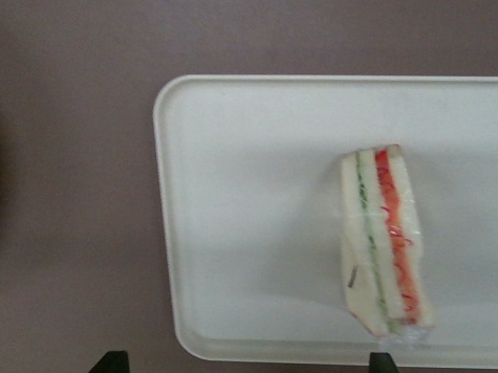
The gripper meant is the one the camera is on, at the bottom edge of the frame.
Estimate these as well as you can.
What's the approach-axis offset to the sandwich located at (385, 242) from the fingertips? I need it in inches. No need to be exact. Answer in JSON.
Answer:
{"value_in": 5}
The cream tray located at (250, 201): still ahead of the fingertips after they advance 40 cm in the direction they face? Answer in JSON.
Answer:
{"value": false}
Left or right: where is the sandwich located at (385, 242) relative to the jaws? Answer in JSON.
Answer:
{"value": "right"}
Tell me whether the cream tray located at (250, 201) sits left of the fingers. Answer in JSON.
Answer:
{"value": true}
